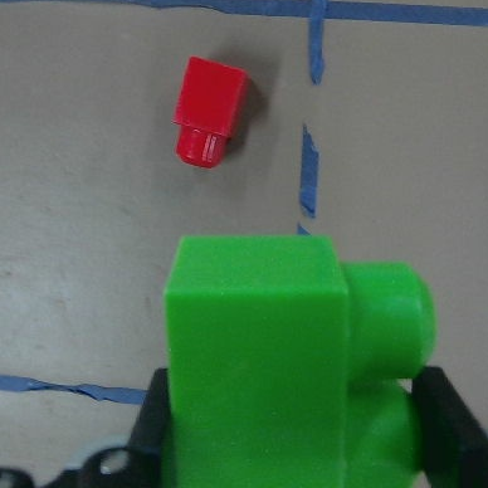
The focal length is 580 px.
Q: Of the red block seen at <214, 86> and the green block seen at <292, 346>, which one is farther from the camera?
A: The red block
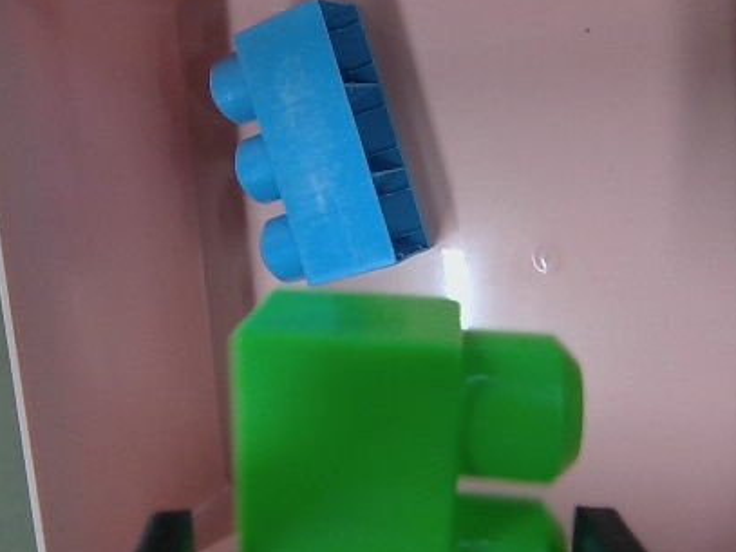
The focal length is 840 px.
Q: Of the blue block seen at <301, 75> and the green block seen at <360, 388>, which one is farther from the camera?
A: The blue block
